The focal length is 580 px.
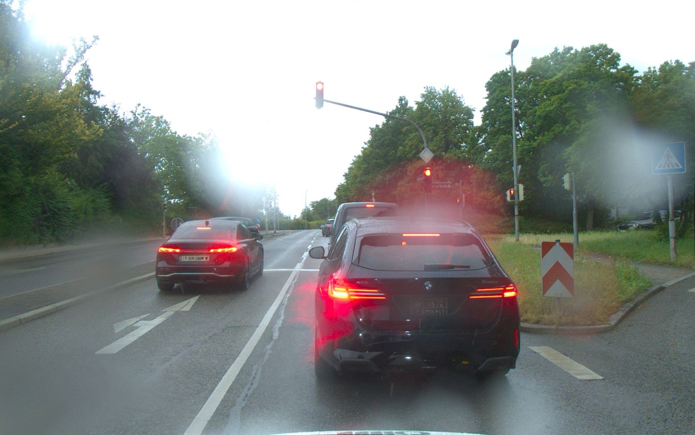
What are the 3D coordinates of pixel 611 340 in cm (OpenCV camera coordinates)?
(319, 148, 722)

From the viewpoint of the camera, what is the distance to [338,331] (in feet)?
15.0

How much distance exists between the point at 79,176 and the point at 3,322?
32.1 metres

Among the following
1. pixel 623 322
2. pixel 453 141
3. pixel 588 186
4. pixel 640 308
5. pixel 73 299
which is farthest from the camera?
pixel 453 141

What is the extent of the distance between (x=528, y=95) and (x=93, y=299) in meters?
44.9

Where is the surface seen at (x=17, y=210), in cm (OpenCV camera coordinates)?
(-1560, -16, 2720)

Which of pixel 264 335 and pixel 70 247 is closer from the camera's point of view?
pixel 264 335

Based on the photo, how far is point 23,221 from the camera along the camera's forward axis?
27679 millimetres

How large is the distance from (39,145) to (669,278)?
88.7 ft

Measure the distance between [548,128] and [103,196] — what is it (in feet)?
115

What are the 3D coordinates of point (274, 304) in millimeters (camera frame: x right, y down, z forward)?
(-1389, 1528, 10376)

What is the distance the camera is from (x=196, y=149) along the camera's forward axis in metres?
72.4

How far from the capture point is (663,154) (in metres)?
16.6

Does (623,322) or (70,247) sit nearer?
(623,322)

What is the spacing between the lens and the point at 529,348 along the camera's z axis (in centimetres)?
479

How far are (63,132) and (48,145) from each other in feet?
5.52

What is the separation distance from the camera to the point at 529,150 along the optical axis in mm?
46031

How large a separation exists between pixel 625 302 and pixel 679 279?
15.4 feet

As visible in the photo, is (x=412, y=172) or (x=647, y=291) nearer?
(x=647, y=291)

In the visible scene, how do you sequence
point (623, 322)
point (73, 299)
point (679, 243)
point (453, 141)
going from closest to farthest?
point (623, 322)
point (73, 299)
point (679, 243)
point (453, 141)

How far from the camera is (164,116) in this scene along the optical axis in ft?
239

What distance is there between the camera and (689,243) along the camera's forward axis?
17.6 meters

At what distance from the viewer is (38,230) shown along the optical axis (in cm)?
2962
